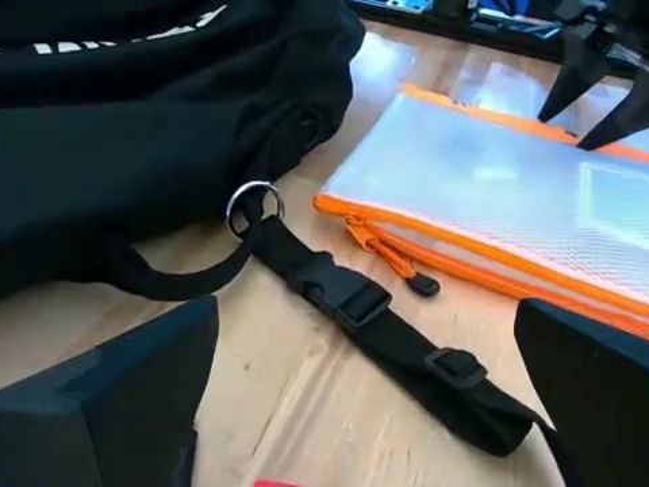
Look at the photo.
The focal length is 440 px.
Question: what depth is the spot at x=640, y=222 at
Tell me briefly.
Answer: I'd estimate 31.6 cm.

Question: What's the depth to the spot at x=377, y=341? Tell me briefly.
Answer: Looks like 21.5 cm.

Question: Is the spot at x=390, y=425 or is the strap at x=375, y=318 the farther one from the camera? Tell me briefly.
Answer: The more distant is the strap at x=375, y=318.

